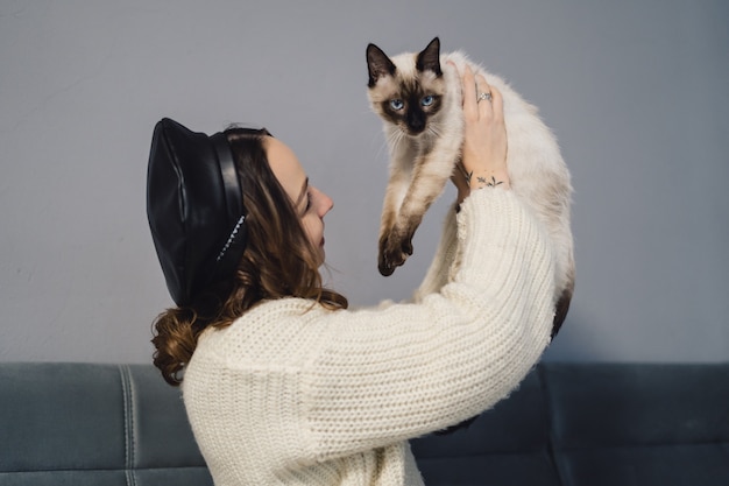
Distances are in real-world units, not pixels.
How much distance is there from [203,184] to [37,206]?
824 mm

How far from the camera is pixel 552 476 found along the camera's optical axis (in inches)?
80.9

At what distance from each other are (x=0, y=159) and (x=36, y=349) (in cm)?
44

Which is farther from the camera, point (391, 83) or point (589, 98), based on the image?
point (589, 98)

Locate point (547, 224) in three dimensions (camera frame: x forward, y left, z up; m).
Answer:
(1.26, -0.32, 0.03)

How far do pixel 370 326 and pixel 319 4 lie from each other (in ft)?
4.20

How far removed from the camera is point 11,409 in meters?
1.42

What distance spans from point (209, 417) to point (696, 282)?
2.04m

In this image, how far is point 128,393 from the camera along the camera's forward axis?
158cm

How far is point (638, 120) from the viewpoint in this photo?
8.07 feet

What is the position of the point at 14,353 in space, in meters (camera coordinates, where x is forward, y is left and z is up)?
(1.60, 0.79, -0.25)

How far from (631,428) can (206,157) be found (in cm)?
173

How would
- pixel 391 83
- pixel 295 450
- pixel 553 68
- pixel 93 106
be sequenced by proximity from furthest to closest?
pixel 553 68
pixel 93 106
pixel 391 83
pixel 295 450

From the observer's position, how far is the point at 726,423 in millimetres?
2318

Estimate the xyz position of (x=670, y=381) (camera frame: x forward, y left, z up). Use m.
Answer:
(2.28, -0.98, -0.44)

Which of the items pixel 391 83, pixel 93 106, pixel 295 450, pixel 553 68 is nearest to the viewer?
pixel 295 450

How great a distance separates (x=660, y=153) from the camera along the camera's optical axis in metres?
2.48

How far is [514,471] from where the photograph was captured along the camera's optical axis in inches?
78.7

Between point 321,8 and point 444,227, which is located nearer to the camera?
point 444,227

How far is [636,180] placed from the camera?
8.02 feet

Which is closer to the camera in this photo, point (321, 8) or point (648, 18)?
point (321, 8)

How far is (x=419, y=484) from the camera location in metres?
1.18

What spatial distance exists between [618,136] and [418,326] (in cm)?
169
